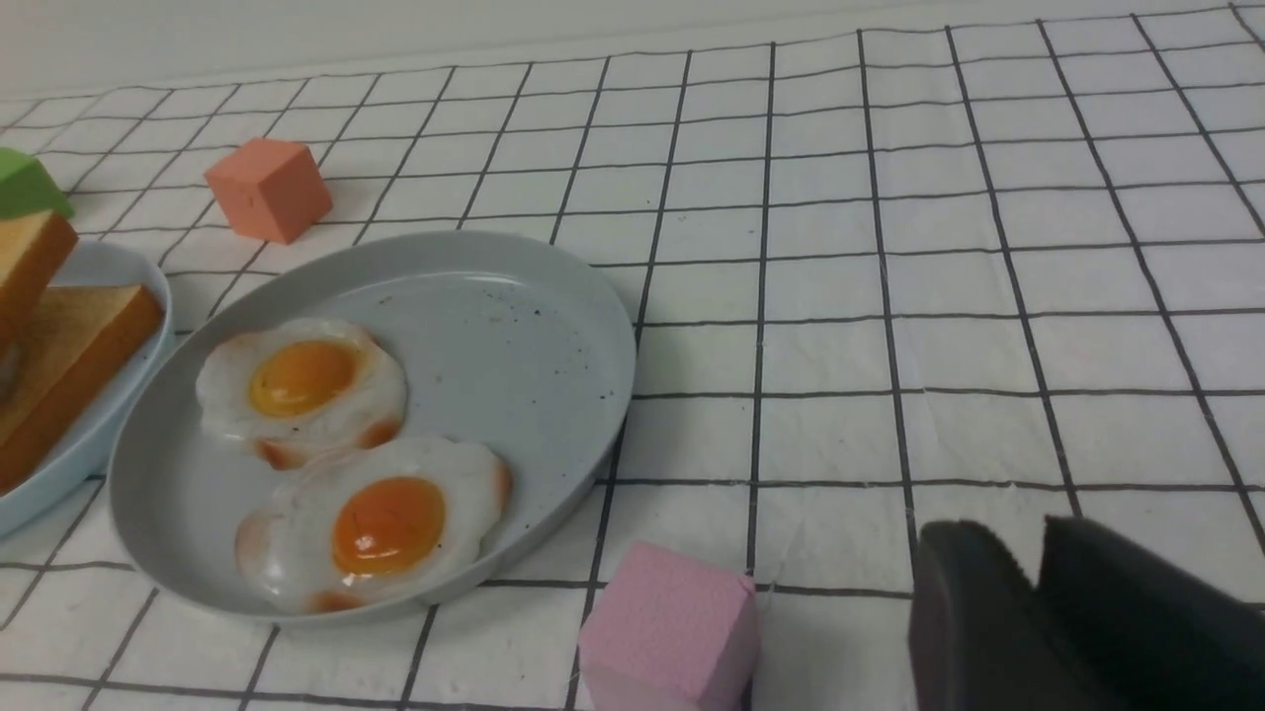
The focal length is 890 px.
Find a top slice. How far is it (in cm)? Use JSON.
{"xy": [31, 253], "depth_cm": 35.5}
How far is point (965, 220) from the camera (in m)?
0.370
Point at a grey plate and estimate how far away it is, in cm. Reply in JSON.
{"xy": [513, 327], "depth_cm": 35.8}
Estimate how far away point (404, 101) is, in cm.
51.9
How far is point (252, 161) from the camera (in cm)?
42.0
